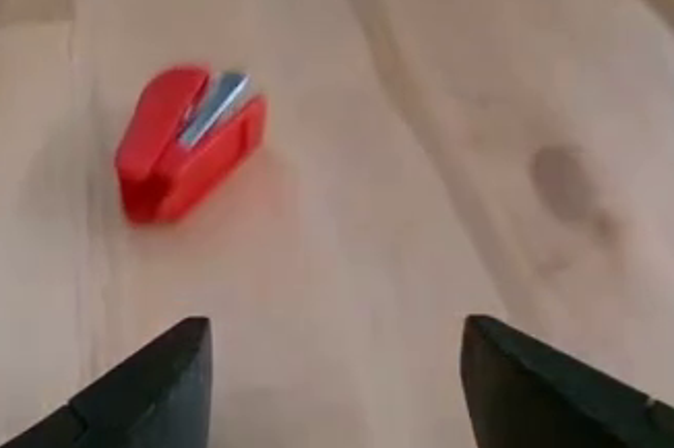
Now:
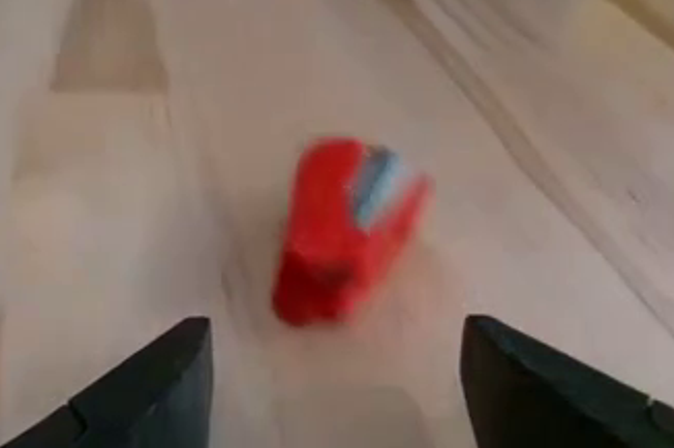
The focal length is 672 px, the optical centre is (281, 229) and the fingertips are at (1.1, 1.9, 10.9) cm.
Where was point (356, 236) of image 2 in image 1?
[178, 152]
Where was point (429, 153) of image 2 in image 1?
[295, 68]
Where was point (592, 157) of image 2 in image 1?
[455, 62]
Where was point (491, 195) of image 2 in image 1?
[343, 104]
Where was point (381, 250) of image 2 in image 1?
[206, 162]
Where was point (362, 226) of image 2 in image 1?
[186, 144]
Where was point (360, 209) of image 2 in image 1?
[187, 129]
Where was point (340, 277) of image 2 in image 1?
[160, 185]
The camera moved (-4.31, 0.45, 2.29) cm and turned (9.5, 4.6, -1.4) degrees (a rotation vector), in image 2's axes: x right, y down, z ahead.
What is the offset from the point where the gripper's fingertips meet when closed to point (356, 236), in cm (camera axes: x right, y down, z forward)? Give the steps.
Same point in image 1: (178, 152)
Lens distortion: small
With the camera's turn undone = (178, 152) rotated by (-9.5, -4.6, 1.4) degrees = (123, 260)
Shift in x = 123 - 356 = -233 px
Pixels from centre = 123 - 281 = -158 px
Depth = (focal length * move right - pixels from centre * move ahead) / shift = (672 * (-4.31) - (-158) * 2.29) / (-233) = (-2896.32 - (-361.82)) / (-233) = -2534.5 / (-233) = 10.9 cm
Right of the camera = (x - centre x) * depth / focal length = (356 - 281) * 10.9 / 672 = 1.2 cm
Down from the camera = (y - centre y) * depth / focal length = (236 - 229) * 10.9 / 672 = 0.1 cm
From the fingertips = (right, down, depth) - fingertips = (1.2, 0.1, 10.9) - (1.1, 1.9, 10.9) = (0.1, -1.8, 0.0) cm
Between the fingers? maybe
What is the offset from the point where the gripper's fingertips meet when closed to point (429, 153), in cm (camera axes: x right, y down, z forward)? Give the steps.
Same point in image 1: (295, 68)
Lens distortion: small
With the camera's turn undone = (295, 68) rotated by (-9.5, -4.6, 1.4) degrees = (244, 182)
Shift in x = 244 - 429 = -185 px
Pixels from centre = 244 - 281 = -37 px
Depth = (focal length * move right - pixels from centre * move ahead) / shift = (672 * (-4.31) - (-37) * 2.29) / (-185) = (-2896.32 - (-84.73)) / (-185) = -2811.59 / (-185) = 15.2 cm
Right of the camera = (x - centre x) * depth / focal length = (429 - 281) * 15.2 / 672 = 3.3 cm
Down from the camera = (y - centre y) * depth / focal length = (153 - 229) * 15.2 / 672 = -1.7 cm
From the fingertips = (right, down, depth) - fingertips = (3.3, -1.7, 15.2) - (1.1, 1.9, 10.9) = (2.2, -3.6, 4.3) cm
Between the fingers? no
